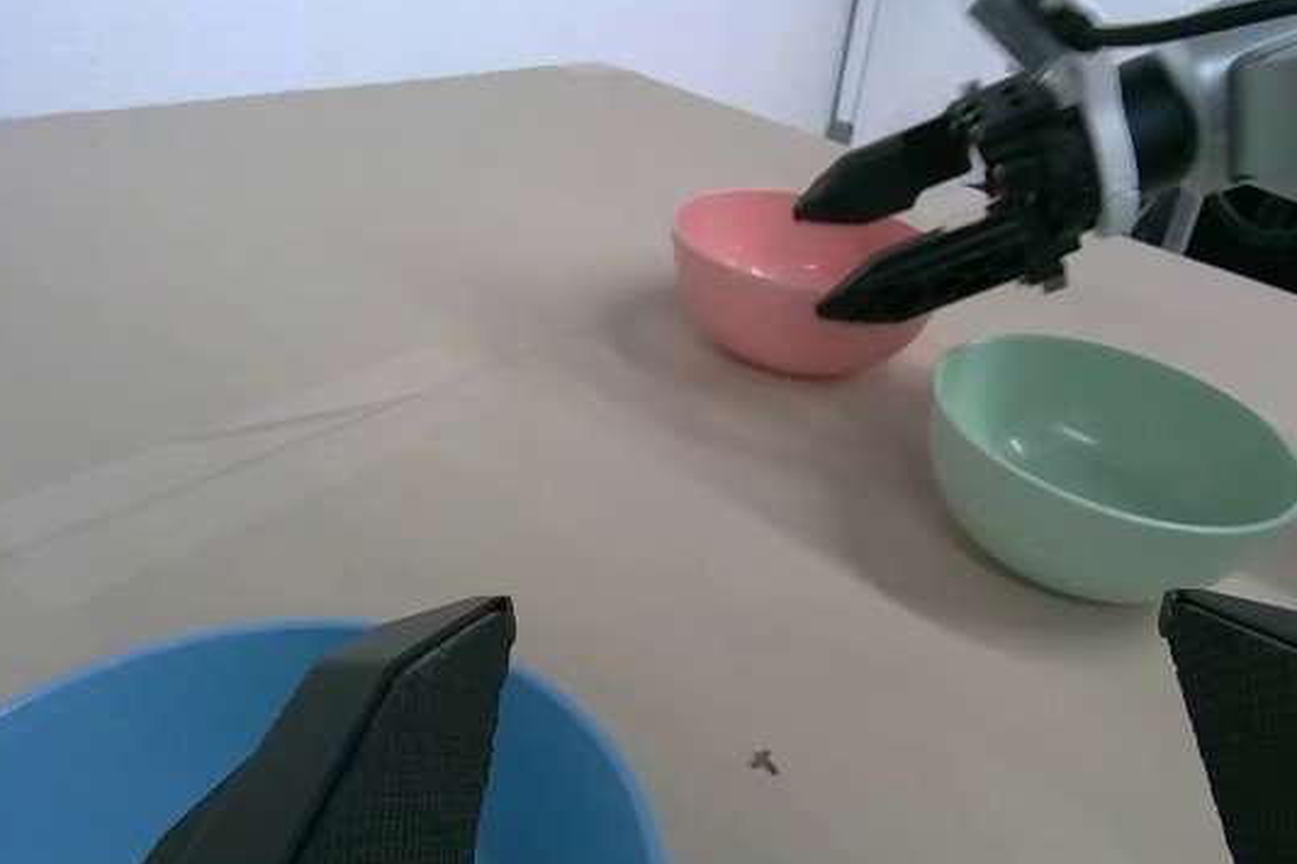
Question: Which half of the photo, right or left, would you crop off to get rid of the blue bowl seen at (96, 762)?
1: right 2: left
Answer: 2: left

Question: Was the camera aimed too far right to have the green bowl seen at (1105, 475) centred?
1: yes 2: no
Answer: 2: no

